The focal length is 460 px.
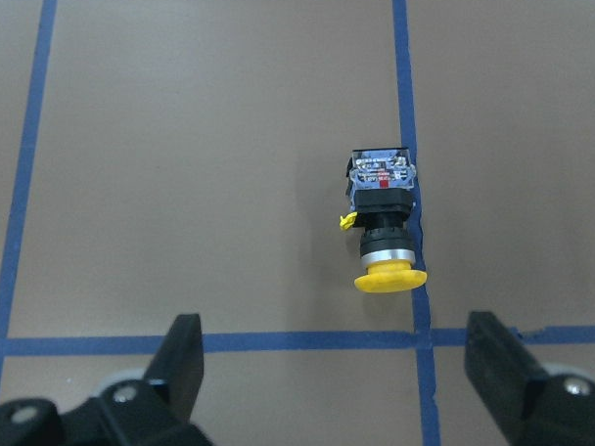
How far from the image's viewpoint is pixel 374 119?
0.958ft

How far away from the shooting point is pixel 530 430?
8.0 centimetres

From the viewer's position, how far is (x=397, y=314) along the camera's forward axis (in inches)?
10.29

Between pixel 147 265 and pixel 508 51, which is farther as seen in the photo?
pixel 508 51

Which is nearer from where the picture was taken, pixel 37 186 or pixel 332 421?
pixel 332 421

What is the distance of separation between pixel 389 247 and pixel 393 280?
18mm

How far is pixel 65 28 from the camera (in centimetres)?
30.8

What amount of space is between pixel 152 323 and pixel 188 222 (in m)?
0.061

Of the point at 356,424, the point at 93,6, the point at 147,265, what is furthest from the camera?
the point at 93,6

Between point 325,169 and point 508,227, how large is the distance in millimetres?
116

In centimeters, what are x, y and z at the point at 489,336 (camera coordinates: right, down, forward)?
(5.3, 3.2, 12.7)

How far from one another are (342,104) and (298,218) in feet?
0.267

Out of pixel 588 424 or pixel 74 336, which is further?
pixel 74 336

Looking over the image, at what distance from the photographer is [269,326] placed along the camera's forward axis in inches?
10.21

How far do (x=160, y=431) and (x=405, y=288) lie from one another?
18.5cm

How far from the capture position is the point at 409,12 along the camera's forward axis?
31.2cm

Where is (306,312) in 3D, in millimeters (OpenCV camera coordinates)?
(5, 51, 261)

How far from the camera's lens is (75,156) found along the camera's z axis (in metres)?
0.285

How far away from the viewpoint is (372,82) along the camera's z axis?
299mm

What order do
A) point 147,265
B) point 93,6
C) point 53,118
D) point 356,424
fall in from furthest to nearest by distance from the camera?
point 93,6 > point 53,118 > point 147,265 > point 356,424

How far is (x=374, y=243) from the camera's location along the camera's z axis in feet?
0.796

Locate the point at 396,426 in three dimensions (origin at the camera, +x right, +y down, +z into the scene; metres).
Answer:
(0.053, 0.109, 0.246)

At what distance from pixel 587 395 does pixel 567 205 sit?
0.704 feet
